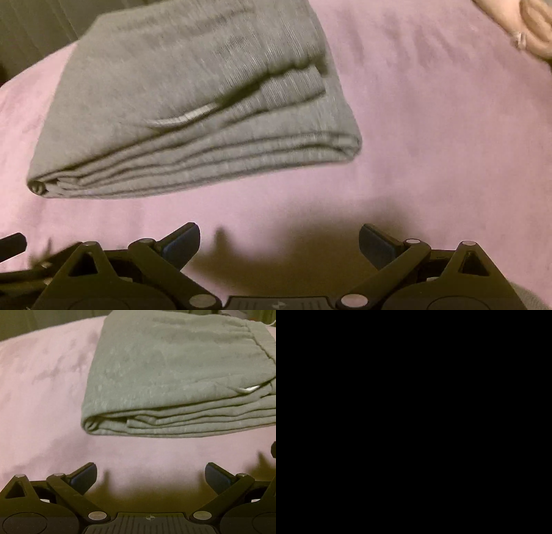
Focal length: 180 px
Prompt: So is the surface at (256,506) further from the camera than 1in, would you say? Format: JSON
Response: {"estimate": true}

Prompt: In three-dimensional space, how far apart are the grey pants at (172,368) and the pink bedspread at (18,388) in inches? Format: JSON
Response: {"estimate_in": 11.2}

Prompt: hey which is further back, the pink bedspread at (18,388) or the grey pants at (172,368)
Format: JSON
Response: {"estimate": "pink bedspread"}

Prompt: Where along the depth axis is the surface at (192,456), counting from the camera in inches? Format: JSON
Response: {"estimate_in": 8.1}

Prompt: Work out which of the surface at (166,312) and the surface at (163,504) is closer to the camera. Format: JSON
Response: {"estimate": "surface at (163,504)"}

